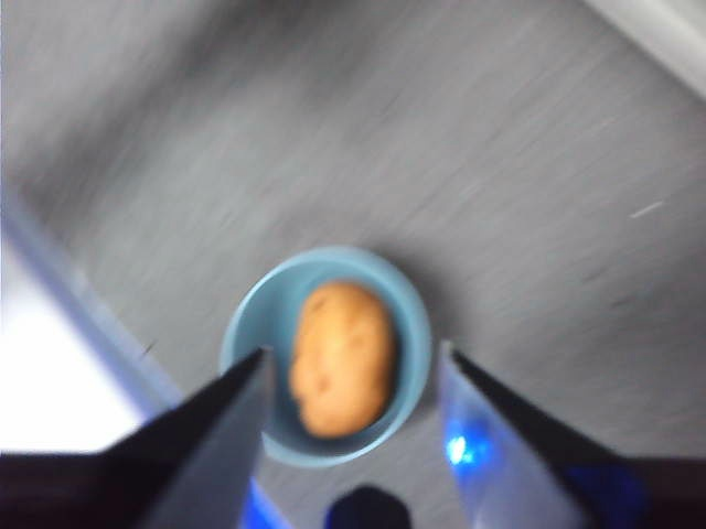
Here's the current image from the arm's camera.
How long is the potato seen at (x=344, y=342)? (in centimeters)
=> 9.1 centimetres
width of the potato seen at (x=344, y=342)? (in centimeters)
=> 6.1 centimetres
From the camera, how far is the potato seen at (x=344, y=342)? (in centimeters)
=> 28.9 centimetres
